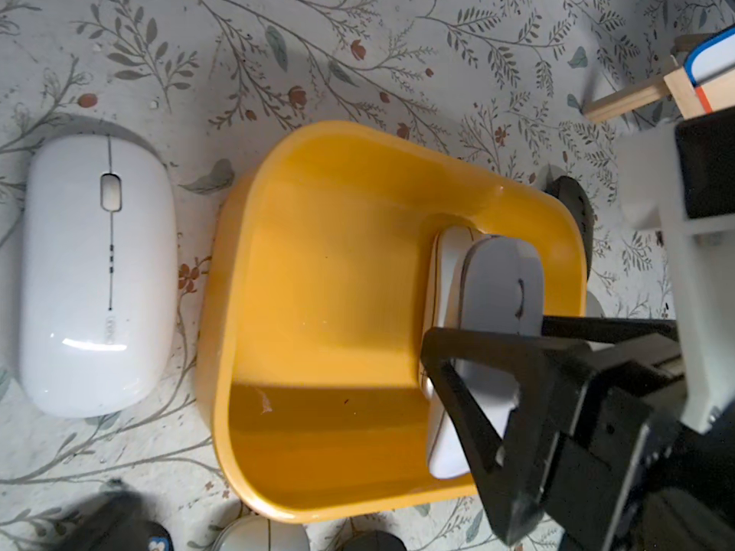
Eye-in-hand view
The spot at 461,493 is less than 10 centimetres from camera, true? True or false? false
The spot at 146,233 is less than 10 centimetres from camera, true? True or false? false
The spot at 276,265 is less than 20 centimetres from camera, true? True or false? false
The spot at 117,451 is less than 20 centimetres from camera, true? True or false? false
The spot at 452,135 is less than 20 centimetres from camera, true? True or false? false
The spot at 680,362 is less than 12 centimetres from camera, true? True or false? false
